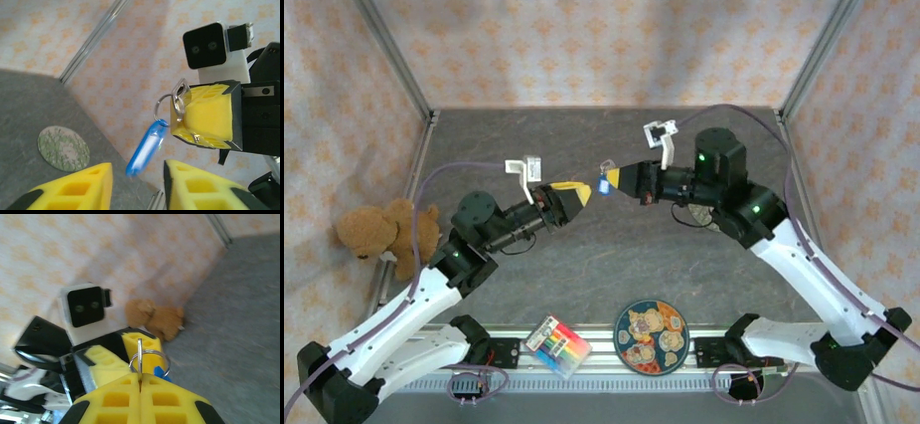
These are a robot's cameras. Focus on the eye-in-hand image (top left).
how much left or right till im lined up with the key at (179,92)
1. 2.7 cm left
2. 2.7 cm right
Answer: 2
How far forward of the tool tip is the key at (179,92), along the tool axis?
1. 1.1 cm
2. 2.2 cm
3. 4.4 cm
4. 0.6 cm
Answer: 3
